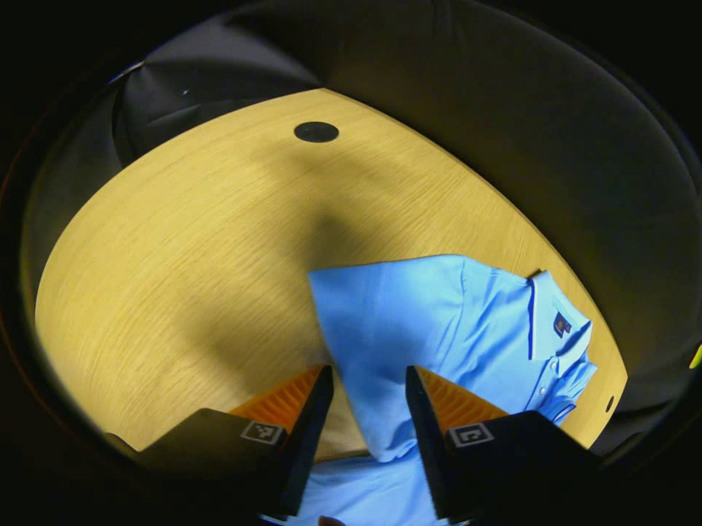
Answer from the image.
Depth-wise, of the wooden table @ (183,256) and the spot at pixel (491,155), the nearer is the wooden table @ (183,256).
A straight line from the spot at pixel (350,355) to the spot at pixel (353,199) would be 14.6 cm long.
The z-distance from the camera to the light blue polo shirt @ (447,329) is 16.9 cm.
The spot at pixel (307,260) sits 16.6 cm from the camera.
